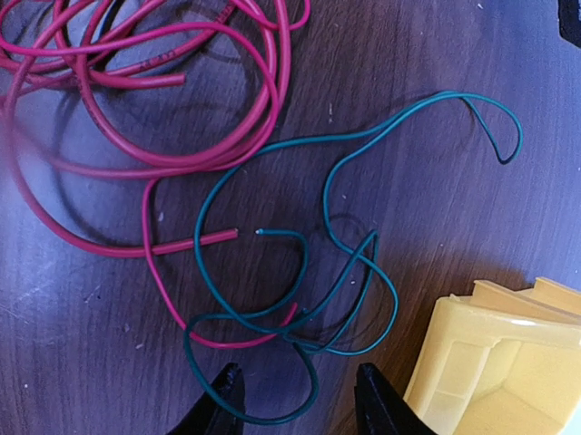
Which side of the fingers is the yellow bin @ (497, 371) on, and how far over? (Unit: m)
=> right 0.164
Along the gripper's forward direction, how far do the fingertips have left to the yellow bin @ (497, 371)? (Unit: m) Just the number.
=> 0.064
